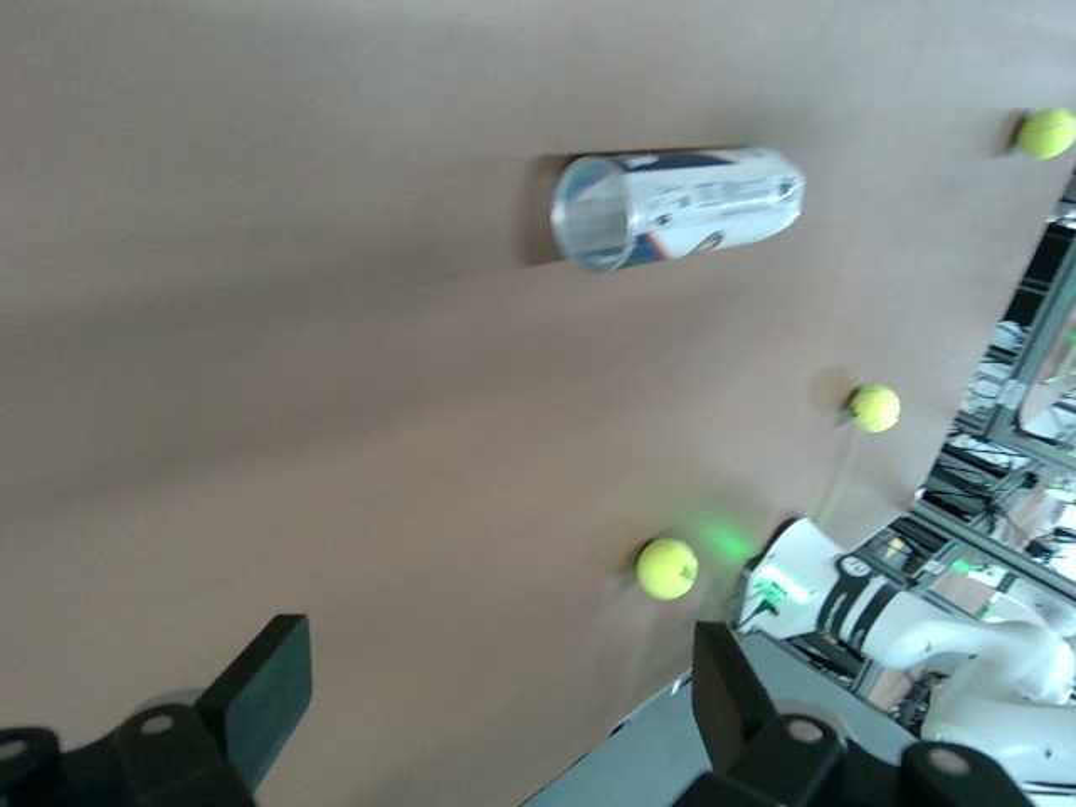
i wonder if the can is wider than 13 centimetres no
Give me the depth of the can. about 42.5 centimetres
